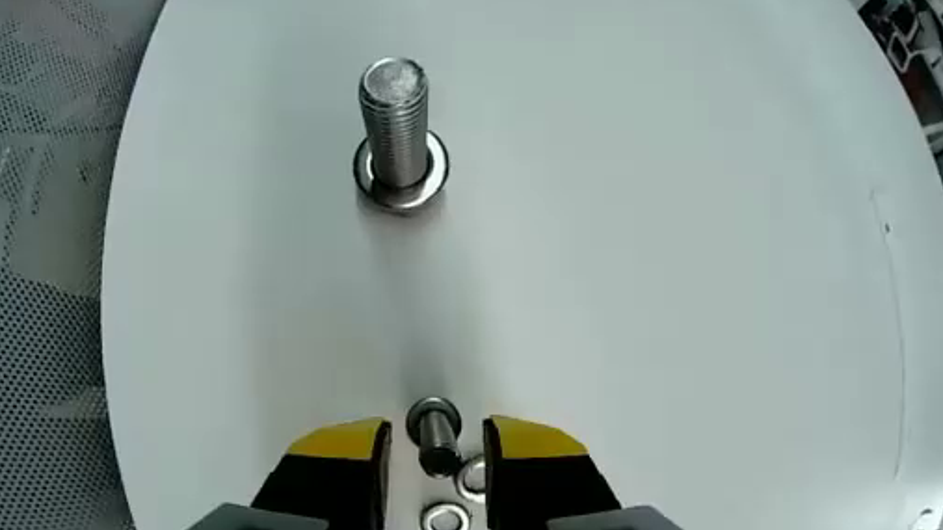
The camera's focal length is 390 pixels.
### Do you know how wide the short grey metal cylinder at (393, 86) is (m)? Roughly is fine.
0.02 m wide.

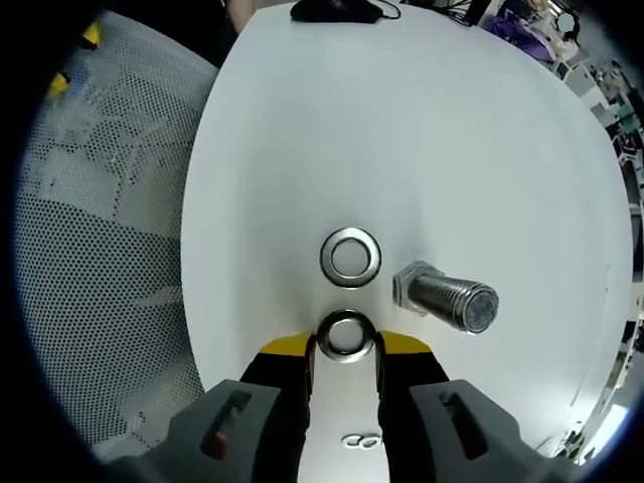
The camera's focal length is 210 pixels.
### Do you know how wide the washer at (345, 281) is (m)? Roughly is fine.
0.04 m wide.

